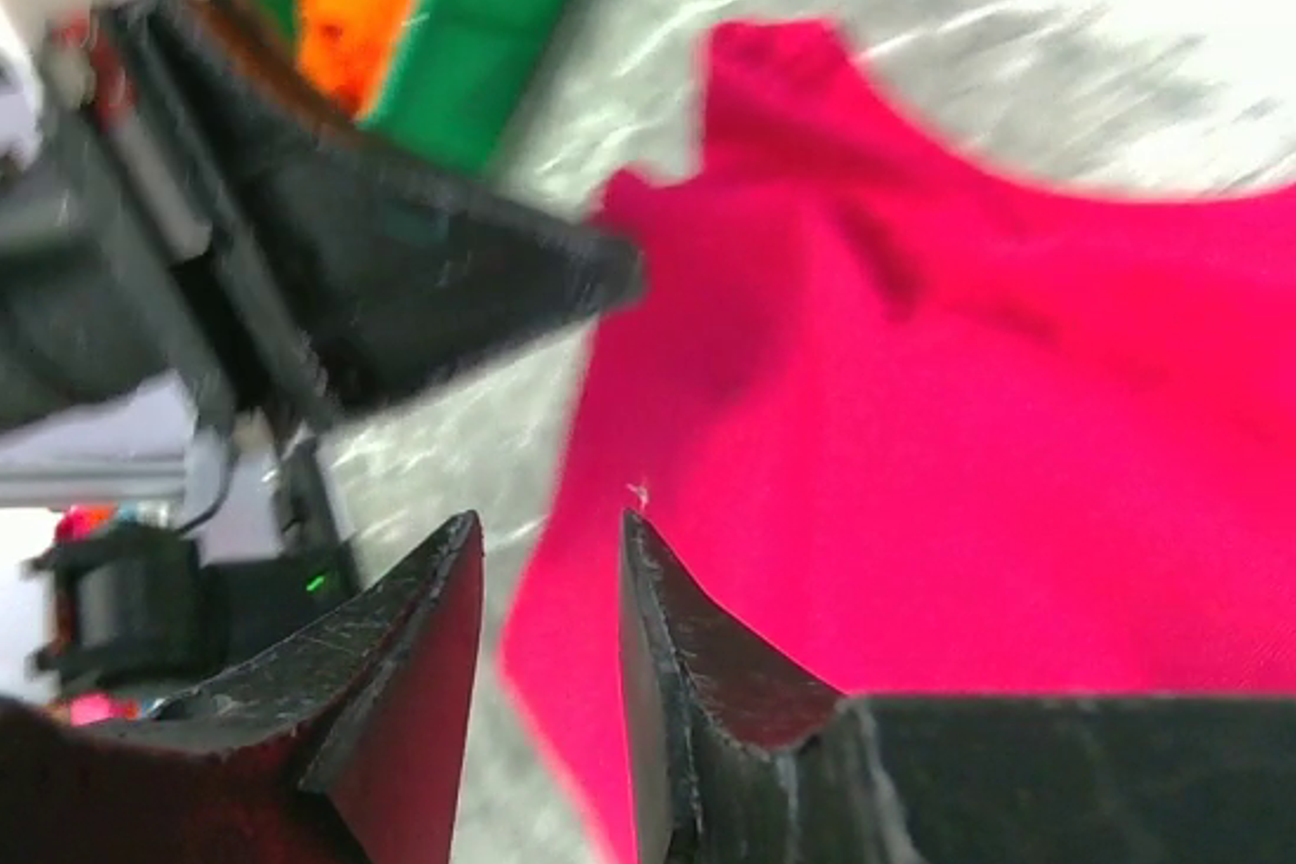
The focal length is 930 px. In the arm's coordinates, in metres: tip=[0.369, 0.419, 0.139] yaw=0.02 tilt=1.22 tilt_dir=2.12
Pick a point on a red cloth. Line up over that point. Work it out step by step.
Red cloth: at (969, 426)
Going straight down, the gripper lands at: (912, 523)
Gap right in the image: about 0.012 m
Gap up in the image: about 0.022 m
Image right, in the arm's axes = (cos(yaw), sin(yaw)) = (cos(0.02), sin(0.02)) = (1.000, 0.020)
Image up, in the arm's axes = (-sin(yaw), cos(yaw)) = (-0.020, 1.000)
Move = gap right * image right + gap up * image up = 0.012 * (1.000, 0.020) + 0.022 * (-0.020, 1.000) = (0.012, 0.022) m
New position = tip + move = (0.369, 0.419) + (0.012, 0.022) = (0.381, 0.441) m
Length of the move = sqrt(0.012^2 + 0.022^2) = 0.025 m
Lined up before the move (within 0.02 m)? 0.025 >= 0.02, so no
